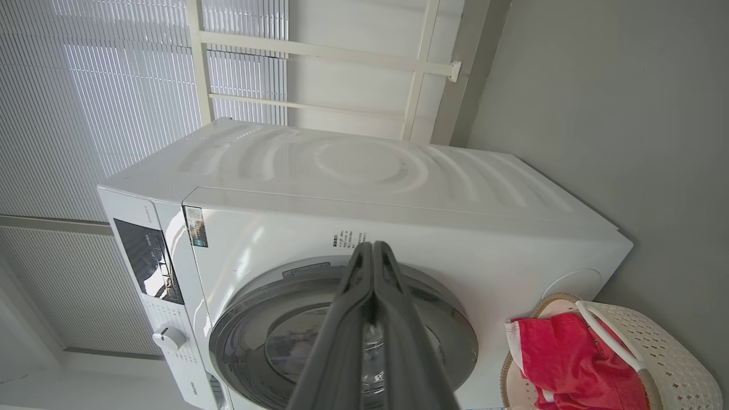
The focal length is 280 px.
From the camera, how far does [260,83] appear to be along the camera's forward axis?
3.664 feet

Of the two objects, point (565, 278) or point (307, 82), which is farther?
point (307, 82)

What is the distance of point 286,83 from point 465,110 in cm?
73.4

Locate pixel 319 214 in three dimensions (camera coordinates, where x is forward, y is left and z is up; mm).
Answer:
(403, 62, -14)

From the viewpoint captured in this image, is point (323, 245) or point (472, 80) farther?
point (472, 80)

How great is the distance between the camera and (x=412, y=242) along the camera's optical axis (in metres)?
0.421

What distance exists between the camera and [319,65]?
112.2 cm

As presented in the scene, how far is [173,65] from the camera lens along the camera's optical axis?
108.0 centimetres

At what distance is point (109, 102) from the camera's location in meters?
1.126

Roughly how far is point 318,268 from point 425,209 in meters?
0.184

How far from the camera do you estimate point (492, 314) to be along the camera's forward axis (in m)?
0.498

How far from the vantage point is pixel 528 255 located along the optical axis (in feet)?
1.423

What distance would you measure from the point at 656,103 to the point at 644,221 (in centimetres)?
18.6

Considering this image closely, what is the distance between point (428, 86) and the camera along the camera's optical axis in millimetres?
1162

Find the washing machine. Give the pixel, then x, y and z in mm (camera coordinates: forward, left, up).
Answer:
(399, 188), at (473, -63, 29)

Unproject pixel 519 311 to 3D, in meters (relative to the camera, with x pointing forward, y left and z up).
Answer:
(0.495, -0.282, -0.190)

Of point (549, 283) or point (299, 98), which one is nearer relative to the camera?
point (549, 283)

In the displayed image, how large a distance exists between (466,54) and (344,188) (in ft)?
3.047
